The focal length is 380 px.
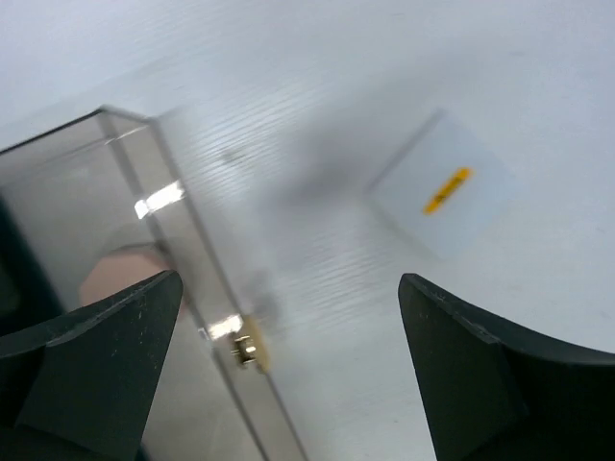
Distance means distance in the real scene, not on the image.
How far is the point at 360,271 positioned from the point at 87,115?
22.2cm

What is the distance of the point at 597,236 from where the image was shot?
0.278m

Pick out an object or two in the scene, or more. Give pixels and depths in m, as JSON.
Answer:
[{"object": "small gold latch", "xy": [249, 349], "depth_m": 0.267}]

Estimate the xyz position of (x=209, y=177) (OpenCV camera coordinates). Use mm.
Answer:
(-67, -42, 266)

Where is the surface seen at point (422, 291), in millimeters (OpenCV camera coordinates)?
(39, 18, 123)

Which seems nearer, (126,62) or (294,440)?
(126,62)

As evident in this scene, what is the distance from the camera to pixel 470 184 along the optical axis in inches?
10.52

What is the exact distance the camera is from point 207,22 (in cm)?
24.5

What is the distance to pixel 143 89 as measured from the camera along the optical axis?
9.97 inches

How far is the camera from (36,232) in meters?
0.273

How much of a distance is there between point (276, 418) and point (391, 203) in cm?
19.8

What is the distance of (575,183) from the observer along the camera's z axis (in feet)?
0.883

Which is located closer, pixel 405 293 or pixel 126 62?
pixel 405 293

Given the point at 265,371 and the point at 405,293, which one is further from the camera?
the point at 265,371

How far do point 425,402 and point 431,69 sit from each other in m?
0.217

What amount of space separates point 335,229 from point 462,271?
10.2cm

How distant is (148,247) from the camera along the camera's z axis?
27.7 centimetres

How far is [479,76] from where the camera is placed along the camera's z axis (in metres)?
0.253
